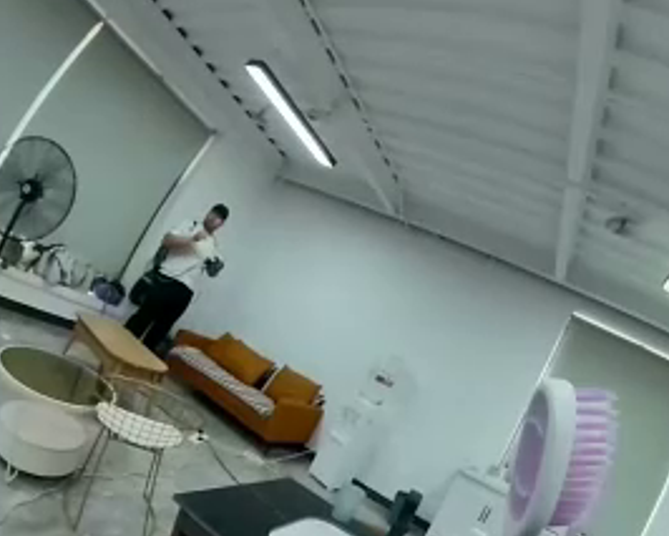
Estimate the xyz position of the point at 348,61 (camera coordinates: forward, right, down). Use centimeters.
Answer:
(270.2, 2.0, -143.0)

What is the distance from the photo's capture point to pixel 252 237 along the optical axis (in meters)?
5.102

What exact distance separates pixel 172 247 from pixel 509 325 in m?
3.200

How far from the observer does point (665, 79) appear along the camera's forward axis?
1.221 m

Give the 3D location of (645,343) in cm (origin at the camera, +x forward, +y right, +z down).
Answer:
(259.8, 274.4, 56.0)

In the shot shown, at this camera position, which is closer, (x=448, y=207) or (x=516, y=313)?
(x=516, y=313)

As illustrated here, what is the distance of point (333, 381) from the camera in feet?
12.444

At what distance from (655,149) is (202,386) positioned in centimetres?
406.6

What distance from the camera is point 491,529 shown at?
7.043 ft

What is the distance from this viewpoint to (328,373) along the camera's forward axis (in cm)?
385.5

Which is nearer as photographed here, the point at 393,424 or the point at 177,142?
the point at 393,424

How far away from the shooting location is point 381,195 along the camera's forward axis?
152.34 inches

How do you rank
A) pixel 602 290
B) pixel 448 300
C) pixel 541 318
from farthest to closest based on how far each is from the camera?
1. pixel 448 300
2. pixel 541 318
3. pixel 602 290

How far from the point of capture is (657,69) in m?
1.218

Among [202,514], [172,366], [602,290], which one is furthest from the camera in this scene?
[172,366]

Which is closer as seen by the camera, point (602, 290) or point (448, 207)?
point (602, 290)

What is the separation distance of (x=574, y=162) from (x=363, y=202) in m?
2.772

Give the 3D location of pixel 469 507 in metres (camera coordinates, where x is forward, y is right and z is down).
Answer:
(2.297, 0.886, 1.748)

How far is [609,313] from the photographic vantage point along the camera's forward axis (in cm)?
287.3

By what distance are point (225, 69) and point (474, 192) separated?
8.956 ft

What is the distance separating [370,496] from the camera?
3.118 meters

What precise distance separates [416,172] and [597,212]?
1.686 metres

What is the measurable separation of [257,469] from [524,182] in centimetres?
296.4
